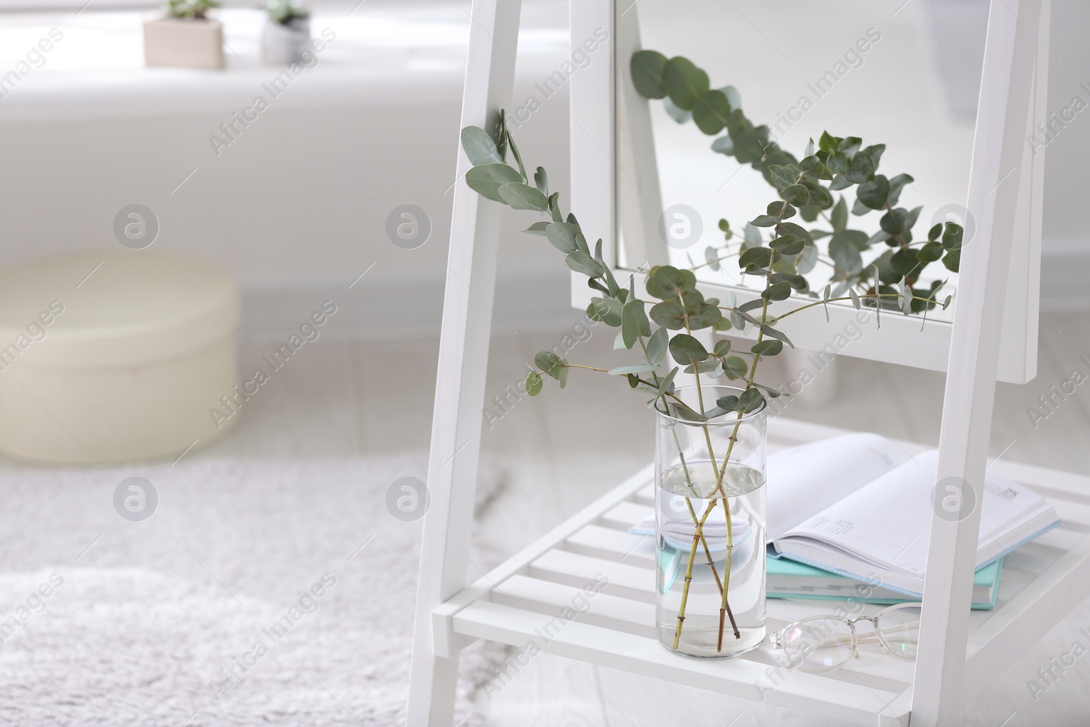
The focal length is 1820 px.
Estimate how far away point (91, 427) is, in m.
2.219
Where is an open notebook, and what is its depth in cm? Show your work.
Location: (881, 510)
Endpoints: (768, 499), (1055, 525)
Apparent span = sqrt((1055 - 768)^2 + (525 - 499)^2) = 288 px
True span ≈ 24.2 cm
Distance from the camera = focal length * true span / apparent span = 1820 * 24.2 / 288 = 152.9 cm
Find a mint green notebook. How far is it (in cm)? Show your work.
Location: (861, 591)
Endpoints: (768, 582), (999, 589)
Apparent span = sqrt((999 - 768)^2 + (589 - 582)^2) = 231 px
True span ≈ 18.4 cm
Distance from the camera = focal length * true span / apparent span = 1820 * 18.4 / 231 = 145.0 cm
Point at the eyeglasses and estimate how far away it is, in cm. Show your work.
Location: (845, 640)
Endpoints: (774, 645), (919, 626)
Apparent span = sqrt((919 - 774)^2 + (645 - 626)^2) = 146 px
True span ≈ 11.0 cm
Distance from the camera = focal length * true span / apparent span = 1820 * 11.0 / 146 = 137.1 cm
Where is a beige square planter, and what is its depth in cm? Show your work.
Location: (183, 43)
Endpoints: (144, 40), (223, 45)
Apparent span = sqrt((223 - 144)^2 + (45 - 40)^2) = 79 px
True span ≈ 10.6 cm
Distance from the camera = focal length * true span / apparent span = 1820 * 10.6 / 79 = 244.2 cm
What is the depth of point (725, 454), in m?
1.334
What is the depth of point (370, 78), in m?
2.431
